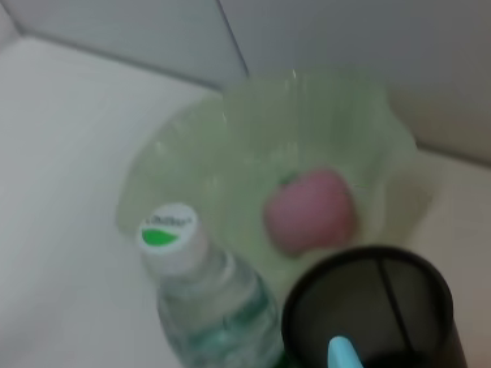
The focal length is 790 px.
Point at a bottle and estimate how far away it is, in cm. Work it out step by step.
Location: (218, 307)
Edge pixels: (181, 361), (274, 299)
Span in pixels = sqrt((274 - 181)^2 + (361 - 299)^2) = 112 px
Physical span: about 5.5 cm
Distance from the camera = focal length * physical span / span in pixels = 790 * 5.5 / 112 = 38.8 cm
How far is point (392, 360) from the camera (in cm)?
46.7
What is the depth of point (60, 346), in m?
0.57
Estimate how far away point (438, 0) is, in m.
0.48
